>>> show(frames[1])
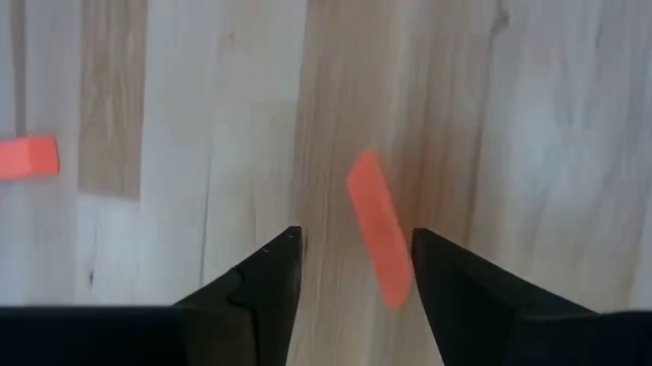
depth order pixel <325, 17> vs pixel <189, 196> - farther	Pixel <189, 196>
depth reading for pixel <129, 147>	17.7 centimetres
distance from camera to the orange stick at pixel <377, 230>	14.0 centimetres
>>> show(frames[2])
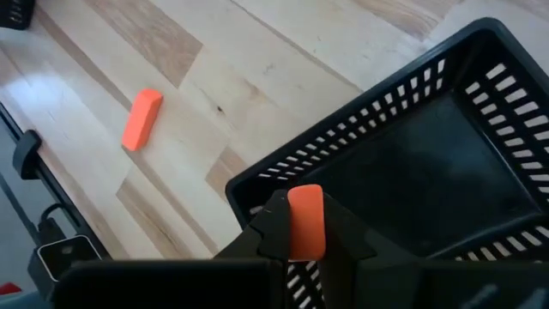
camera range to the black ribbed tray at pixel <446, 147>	16.7 centimetres
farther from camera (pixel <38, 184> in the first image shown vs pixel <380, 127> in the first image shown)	Pixel <38, 184> in the first image shown
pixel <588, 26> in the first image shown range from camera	11.4 centimetres
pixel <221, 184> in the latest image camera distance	23.3 centimetres
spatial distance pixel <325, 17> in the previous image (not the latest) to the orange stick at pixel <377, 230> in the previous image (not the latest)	9.4 centimetres
